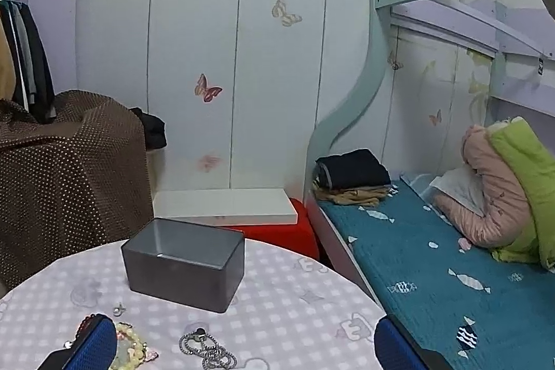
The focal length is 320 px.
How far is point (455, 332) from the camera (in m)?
0.689
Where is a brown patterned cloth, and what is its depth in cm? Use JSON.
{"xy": [44, 193], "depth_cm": 72.4}
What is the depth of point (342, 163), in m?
1.369
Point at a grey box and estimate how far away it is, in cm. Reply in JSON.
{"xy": [186, 263], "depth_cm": 36.8}
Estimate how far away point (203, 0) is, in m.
1.156
